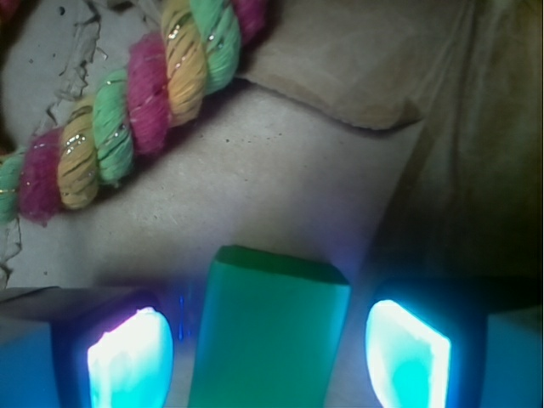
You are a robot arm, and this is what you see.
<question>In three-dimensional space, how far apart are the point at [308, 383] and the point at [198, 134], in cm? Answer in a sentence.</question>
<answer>The segment joining the point at [308, 383] and the point at [198, 134] has a length of 6.2 cm.</answer>
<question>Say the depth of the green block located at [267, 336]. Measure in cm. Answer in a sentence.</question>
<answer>The camera sees the green block located at [267, 336] at a depth of 5.8 cm.</answer>
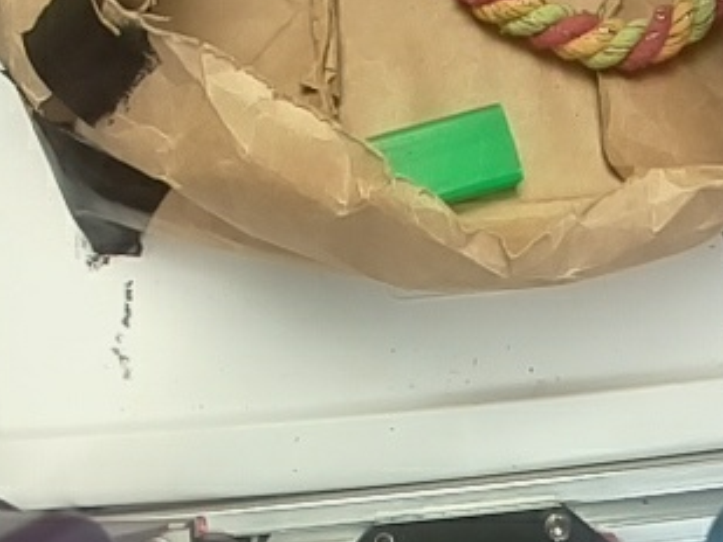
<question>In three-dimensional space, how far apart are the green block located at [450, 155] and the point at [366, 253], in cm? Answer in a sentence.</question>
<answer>The segment joining the green block located at [450, 155] and the point at [366, 253] has a length of 10.7 cm.</answer>
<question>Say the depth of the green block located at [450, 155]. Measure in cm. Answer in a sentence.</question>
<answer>The camera sees the green block located at [450, 155] at a depth of 27.5 cm.</answer>
